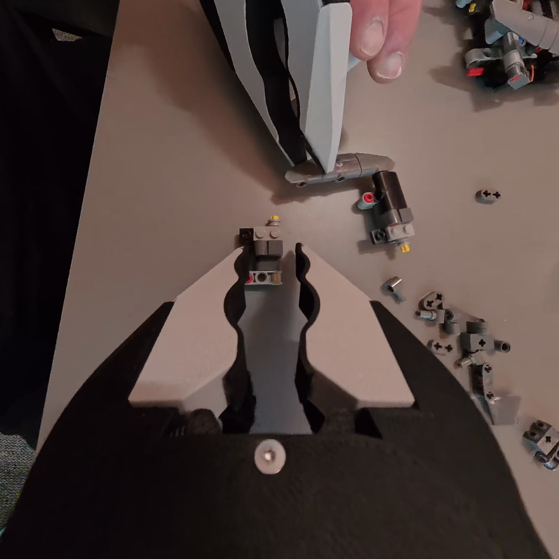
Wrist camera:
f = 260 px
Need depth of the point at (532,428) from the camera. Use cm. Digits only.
17.8
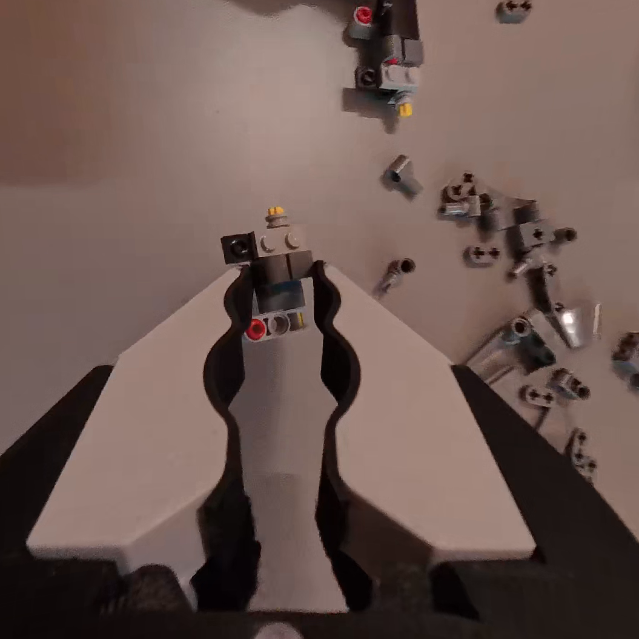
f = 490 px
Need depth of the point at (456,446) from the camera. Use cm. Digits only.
8.0
